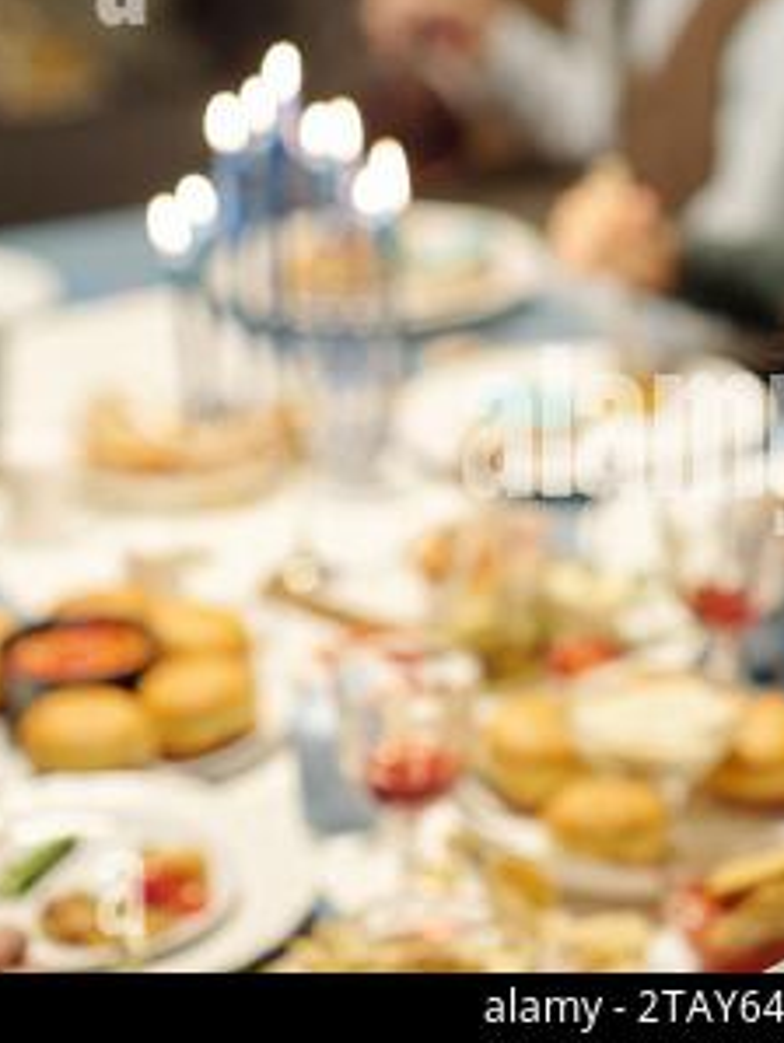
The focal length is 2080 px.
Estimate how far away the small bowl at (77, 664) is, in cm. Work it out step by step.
Endpoints: (0, 683), (154, 637)
Real span ~ 13.5 cm
Apparent span = sqrt((154 - 0)**2 + (683 - 637)**2) = 161 px
Distance = focal length * real span / apparent span = 2080 * 13.5 / 161 = 174.4 cm
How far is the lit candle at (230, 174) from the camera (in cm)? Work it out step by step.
Endpoints: (217, 93), (239, 235)
Real span ~ 15.8 cm
Apparent span = sqrt((239 - 217)**2 + (235 - 93)**2) = 144 px
Distance = focal length * real span / apparent span = 2080 * 15.8 / 144 = 228.2 cm
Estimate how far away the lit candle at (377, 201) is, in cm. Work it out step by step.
Endpoints: (401, 143), (377, 249)
Real span ~ 11.3 cm
Apparent span = sqrt((401 - 377)**2 + (249 - 143)**2) = 109 px
Distance = focal length * real span / apparent span = 2080 * 11.3 / 109 = 215.6 cm
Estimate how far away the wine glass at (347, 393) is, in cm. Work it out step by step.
Endpoints: (327, 274), (354, 484)
Real span ~ 23.2 cm
Apparent span = sqrt((354 - 327)**2 + (484 - 274)**2) = 212 px
Distance = focal length * real span / apparent span = 2080 * 23.2 / 212 = 227.6 cm
